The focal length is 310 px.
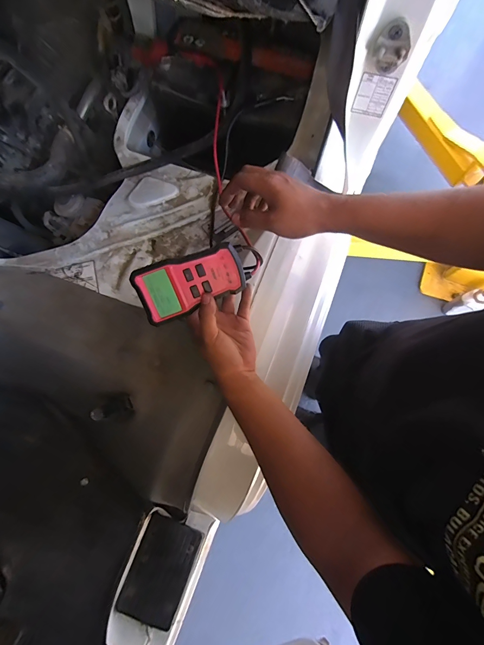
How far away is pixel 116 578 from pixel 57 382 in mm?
416

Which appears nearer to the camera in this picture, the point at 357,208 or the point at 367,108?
the point at 357,208

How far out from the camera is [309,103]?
564 mm

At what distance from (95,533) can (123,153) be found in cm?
76.4

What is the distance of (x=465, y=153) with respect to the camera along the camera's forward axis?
49.35 inches

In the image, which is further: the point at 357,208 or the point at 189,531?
the point at 189,531

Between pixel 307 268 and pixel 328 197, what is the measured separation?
0.180 meters

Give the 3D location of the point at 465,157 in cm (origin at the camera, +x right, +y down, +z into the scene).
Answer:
(90.1, -66.5, 125.7)

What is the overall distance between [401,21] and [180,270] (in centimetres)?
41.3

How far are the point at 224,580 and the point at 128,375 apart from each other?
775 mm

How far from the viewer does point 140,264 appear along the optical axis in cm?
56.2

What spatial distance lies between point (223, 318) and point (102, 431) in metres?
0.378

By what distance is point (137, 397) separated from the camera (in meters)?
0.507

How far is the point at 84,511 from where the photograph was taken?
637 millimetres

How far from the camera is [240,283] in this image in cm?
43.6

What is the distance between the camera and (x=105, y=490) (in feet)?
2.139

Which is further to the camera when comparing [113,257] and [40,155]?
[40,155]

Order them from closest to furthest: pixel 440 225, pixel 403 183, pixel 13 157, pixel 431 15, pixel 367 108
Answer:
pixel 440 225, pixel 431 15, pixel 367 108, pixel 13 157, pixel 403 183

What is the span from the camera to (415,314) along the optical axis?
138.3 cm

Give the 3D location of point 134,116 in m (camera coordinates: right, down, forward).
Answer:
(-0.219, -0.421, 0.637)

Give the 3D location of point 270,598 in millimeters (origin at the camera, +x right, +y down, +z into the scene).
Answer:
(84, 810, 917)

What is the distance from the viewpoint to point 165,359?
514 millimetres

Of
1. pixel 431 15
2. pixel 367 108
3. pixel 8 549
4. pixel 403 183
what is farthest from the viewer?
pixel 403 183
